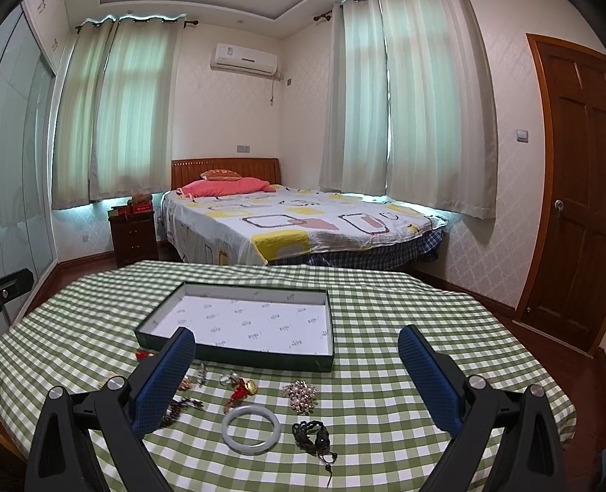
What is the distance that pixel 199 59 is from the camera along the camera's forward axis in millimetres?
2128

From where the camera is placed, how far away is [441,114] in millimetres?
1377

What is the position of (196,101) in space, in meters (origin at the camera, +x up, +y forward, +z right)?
(1.642, 2.309, -1.172)

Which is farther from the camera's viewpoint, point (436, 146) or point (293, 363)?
point (436, 146)

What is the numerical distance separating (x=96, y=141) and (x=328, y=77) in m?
2.32

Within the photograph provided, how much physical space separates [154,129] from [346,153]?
1.92 meters

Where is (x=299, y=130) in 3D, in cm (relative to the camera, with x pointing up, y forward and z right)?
(136.1, 273.7, -3.4)

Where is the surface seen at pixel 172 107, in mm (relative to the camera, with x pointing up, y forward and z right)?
(1447, 2047, -1308)

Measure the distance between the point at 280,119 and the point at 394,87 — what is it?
67.65 inches

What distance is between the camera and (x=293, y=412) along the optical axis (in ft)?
0.86

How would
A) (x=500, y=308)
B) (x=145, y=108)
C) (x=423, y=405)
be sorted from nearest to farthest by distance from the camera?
(x=423, y=405) < (x=500, y=308) < (x=145, y=108)

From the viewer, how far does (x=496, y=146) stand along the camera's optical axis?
1.18 metres

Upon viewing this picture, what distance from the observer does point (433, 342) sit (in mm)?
393

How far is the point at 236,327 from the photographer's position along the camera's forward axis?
42.9 cm

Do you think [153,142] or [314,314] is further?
[153,142]

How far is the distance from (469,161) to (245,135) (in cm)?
245.1

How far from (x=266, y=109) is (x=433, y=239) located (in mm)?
2543

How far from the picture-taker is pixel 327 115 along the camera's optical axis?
217.0 cm

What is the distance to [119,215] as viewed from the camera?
1800 millimetres

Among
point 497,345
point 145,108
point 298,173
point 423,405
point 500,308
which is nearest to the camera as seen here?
point 423,405

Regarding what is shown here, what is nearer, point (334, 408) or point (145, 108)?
point (334, 408)

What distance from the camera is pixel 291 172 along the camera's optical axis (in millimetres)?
2970

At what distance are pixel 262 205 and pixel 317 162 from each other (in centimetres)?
127.9
